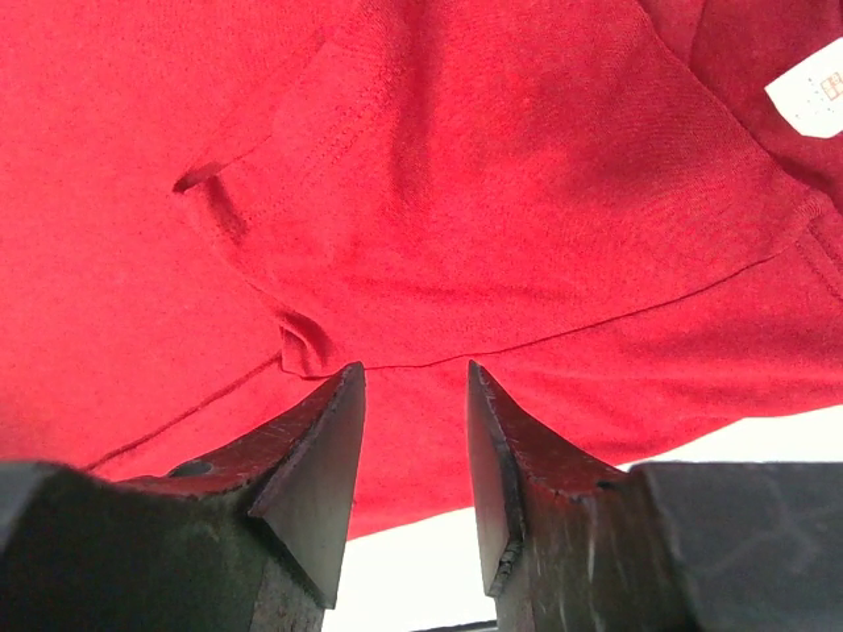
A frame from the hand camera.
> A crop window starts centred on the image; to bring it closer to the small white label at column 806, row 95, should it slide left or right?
Right
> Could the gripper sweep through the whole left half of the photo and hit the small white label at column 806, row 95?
No
